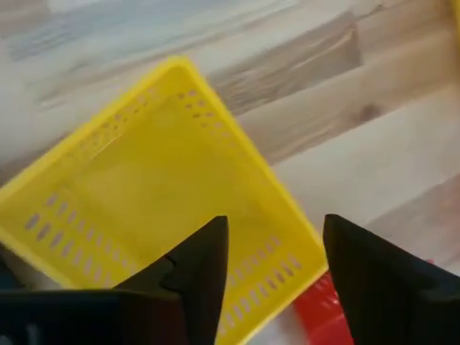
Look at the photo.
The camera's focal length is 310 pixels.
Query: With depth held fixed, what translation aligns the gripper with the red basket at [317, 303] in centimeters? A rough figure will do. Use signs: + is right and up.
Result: (+5, -13)
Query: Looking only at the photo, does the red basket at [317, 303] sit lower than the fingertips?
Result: yes
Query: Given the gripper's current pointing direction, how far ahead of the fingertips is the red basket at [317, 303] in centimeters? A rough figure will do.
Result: 10
